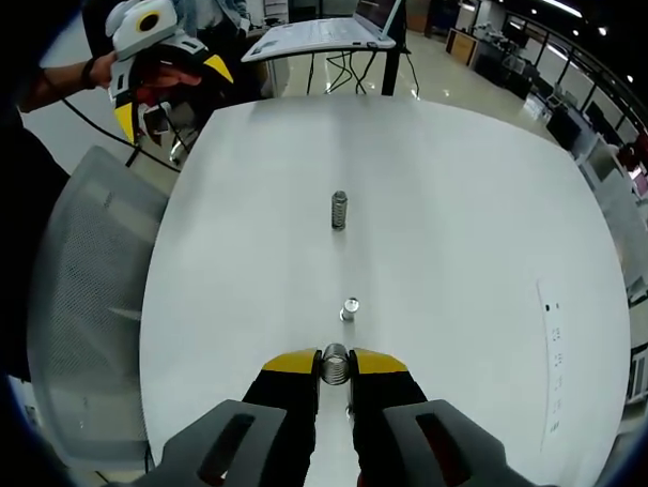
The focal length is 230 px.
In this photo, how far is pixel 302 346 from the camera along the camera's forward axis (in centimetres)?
20.7

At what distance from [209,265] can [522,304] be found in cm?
41.2

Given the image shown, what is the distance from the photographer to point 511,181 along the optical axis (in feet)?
1.017

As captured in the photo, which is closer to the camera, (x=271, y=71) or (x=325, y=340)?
(x=325, y=340)

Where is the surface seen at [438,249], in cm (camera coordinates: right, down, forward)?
(13.9, 0.7, 25.0)

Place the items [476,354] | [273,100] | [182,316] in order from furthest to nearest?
1. [273,100]
2. [182,316]
3. [476,354]

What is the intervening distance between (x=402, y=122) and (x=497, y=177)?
207 mm

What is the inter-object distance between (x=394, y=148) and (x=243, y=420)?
14.83 inches

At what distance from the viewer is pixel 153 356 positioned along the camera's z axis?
0.195 m

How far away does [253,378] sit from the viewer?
0.629 feet

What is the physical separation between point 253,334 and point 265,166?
234mm

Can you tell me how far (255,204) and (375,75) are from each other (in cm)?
274.4

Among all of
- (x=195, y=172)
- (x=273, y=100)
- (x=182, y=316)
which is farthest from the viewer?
(x=273, y=100)

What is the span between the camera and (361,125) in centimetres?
36.0

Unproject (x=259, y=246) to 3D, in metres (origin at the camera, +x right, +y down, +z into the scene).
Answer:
(-0.076, 0.003, 0.258)

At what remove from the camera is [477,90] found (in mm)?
2198

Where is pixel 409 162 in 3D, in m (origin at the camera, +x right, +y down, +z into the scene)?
(0.130, -0.127, 0.318)

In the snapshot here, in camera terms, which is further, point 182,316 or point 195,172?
point 195,172

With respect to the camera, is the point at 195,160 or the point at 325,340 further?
the point at 195,160

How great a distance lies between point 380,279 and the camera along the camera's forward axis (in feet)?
0.776

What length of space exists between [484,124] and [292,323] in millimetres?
595

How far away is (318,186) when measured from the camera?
29.6cm

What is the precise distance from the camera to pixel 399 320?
0.216 metres
